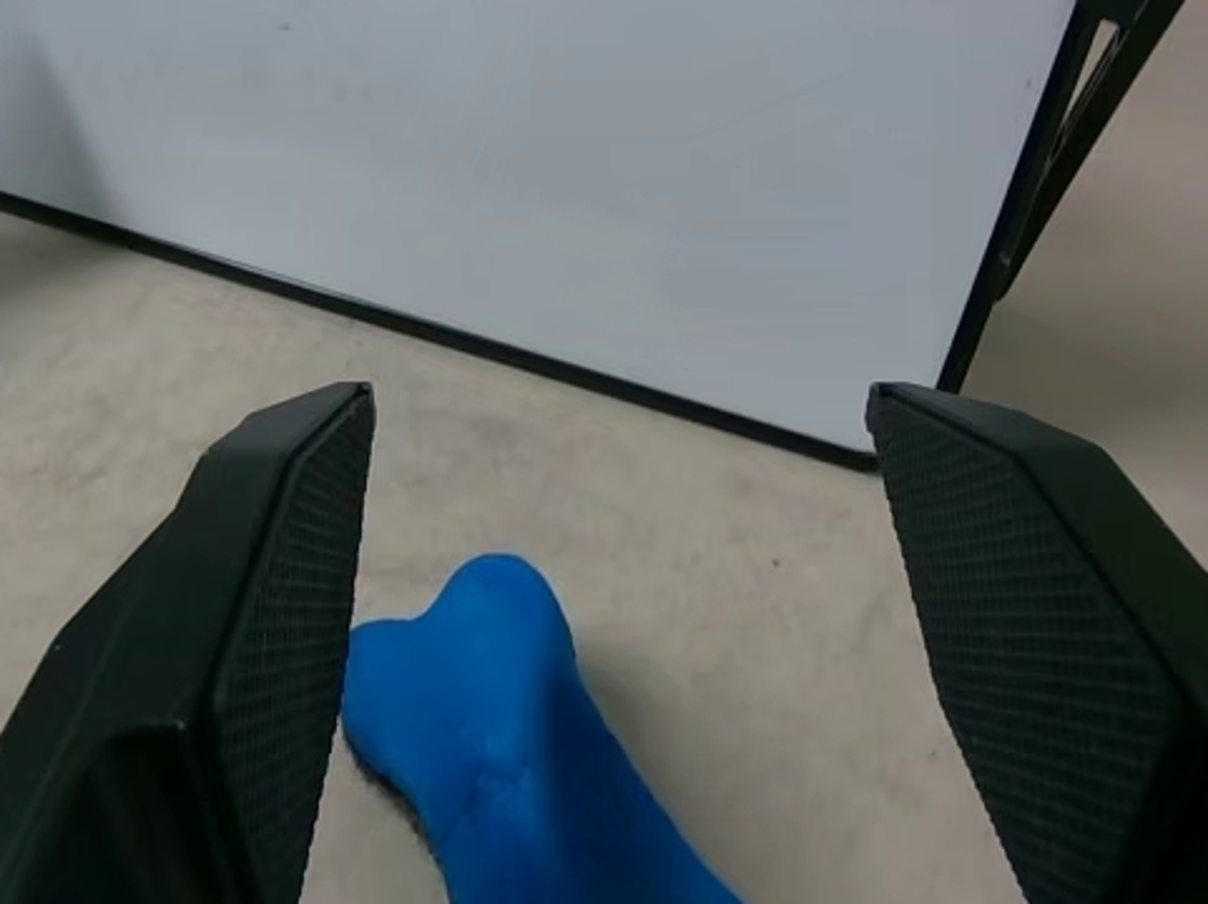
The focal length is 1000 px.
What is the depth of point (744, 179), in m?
0.20
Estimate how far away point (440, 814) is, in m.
0.13
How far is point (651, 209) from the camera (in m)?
0.21
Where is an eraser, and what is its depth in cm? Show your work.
Location: (503, 726)
Endpoints: (429, 845), (611, 734)
Size in the image = sqrt((611 - 429)**2 + (845 - 734)**2) = 213 px
True size ~ 2.9 cm
Distance = focal length * true size / size in the image = 1000 * 2.9 / 213 = 13.6 cm
